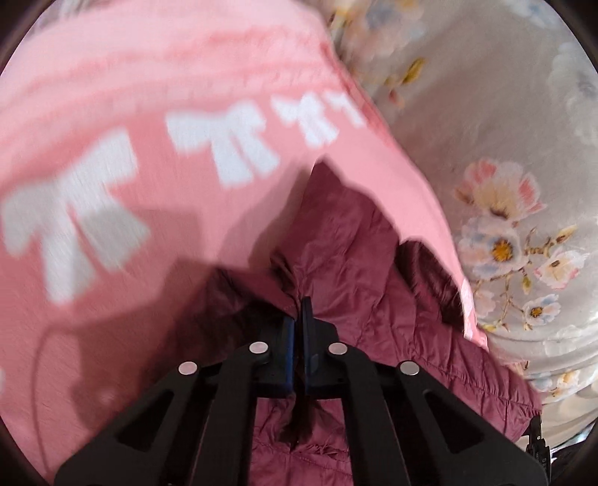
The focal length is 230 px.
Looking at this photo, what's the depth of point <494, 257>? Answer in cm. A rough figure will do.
45 cm.
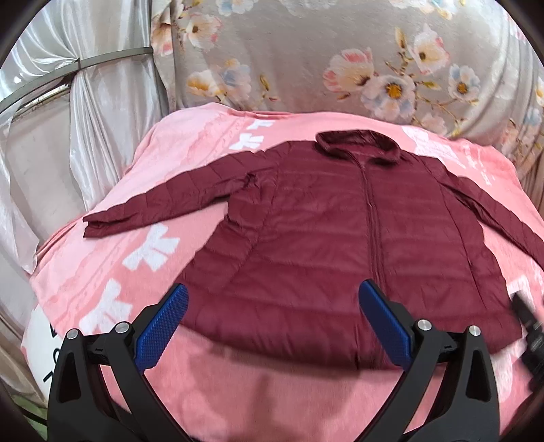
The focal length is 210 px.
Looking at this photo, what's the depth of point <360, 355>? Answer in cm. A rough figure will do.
16 cm.
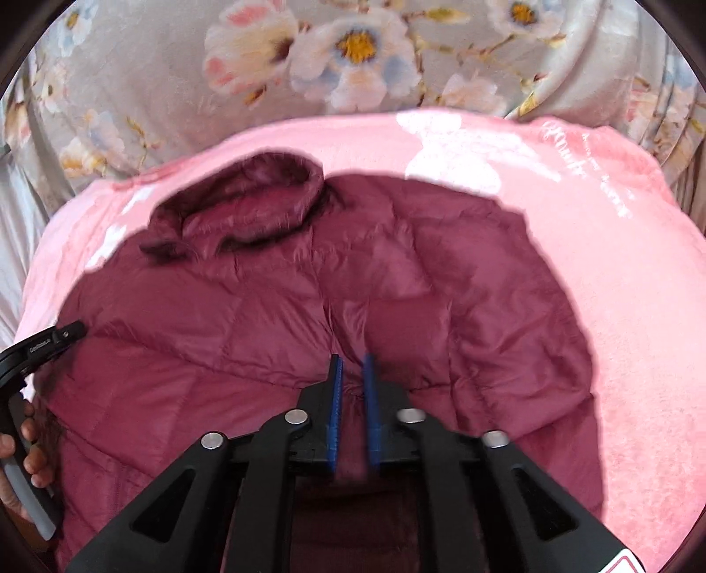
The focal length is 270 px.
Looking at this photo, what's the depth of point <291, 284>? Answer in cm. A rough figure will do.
17 cm.
